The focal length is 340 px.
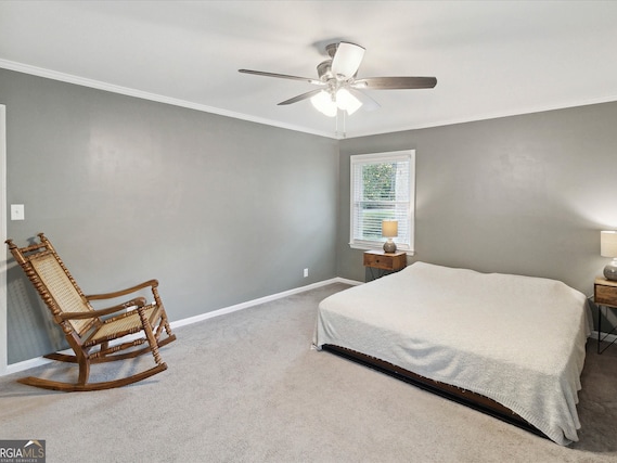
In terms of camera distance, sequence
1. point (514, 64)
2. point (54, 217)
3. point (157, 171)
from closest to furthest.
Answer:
point (514, 64), point (54, 217), point (157, 171)

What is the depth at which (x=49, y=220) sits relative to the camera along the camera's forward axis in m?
2.90

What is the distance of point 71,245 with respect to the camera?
9.90ft

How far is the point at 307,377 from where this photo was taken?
2.62 metres

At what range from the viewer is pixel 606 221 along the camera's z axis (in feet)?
10.5

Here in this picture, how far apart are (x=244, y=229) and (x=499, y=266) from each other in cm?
311

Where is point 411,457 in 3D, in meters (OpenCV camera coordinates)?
(0.55, 1.21, 1.79)

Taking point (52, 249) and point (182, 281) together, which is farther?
point (182, 281)

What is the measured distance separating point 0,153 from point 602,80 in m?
4.83

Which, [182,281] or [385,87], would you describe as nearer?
[385,87]

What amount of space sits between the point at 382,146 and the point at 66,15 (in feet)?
12.5

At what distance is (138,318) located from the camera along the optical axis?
2812 millimetres

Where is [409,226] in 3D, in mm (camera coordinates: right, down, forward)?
(1406, -76, 4641)

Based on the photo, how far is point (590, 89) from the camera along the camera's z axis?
9.68ft

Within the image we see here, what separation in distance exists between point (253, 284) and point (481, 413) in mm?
2943

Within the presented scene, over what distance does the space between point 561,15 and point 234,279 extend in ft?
12.3

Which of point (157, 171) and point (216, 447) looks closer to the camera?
point (216, 447)

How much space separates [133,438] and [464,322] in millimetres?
2290

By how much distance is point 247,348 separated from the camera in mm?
3147

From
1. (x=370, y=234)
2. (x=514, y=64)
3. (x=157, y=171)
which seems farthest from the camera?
(x=370, y=234)

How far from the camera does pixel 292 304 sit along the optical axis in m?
4.42

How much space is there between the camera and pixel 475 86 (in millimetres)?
2937

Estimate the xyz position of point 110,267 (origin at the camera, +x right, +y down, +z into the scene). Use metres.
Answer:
(-1.84, 0.33, 3.23)
